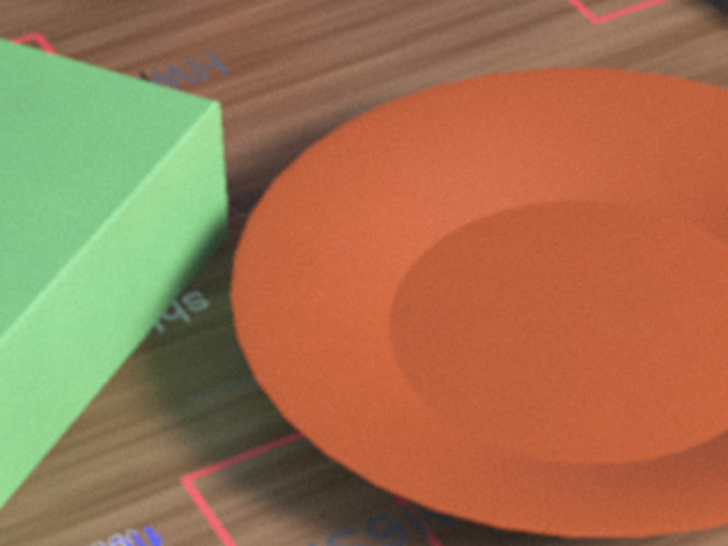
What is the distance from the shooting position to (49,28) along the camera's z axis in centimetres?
68.0

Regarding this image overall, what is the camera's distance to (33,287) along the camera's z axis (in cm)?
53.5

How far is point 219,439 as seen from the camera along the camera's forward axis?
1.833ft

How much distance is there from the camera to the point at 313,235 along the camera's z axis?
590mm

